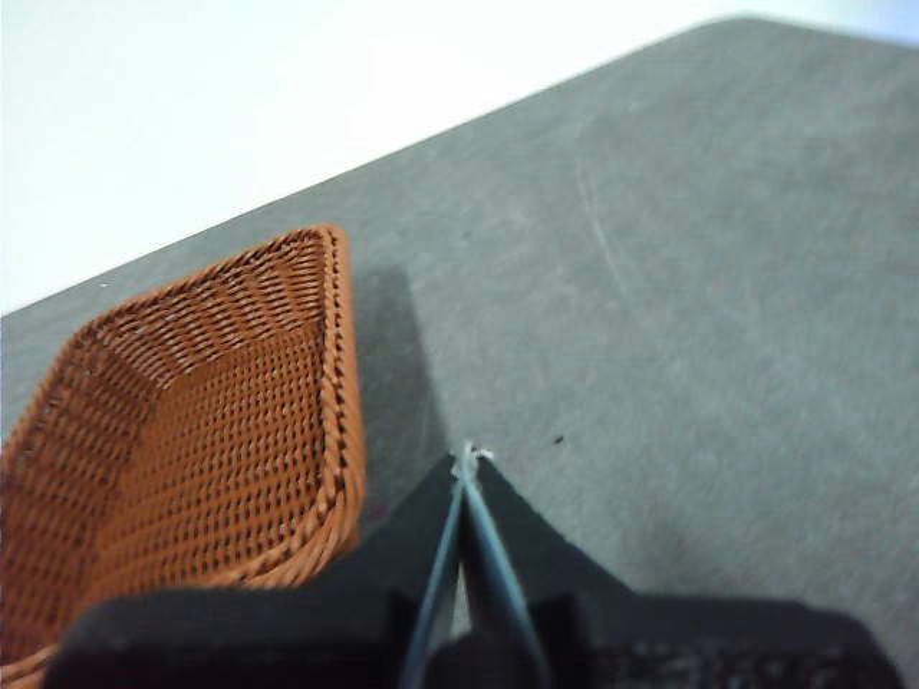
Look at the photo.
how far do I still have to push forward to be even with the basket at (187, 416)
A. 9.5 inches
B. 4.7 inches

A

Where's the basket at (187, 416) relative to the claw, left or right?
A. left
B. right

A

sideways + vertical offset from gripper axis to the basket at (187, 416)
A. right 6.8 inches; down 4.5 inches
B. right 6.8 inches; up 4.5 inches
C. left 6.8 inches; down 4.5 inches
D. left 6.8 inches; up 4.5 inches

C

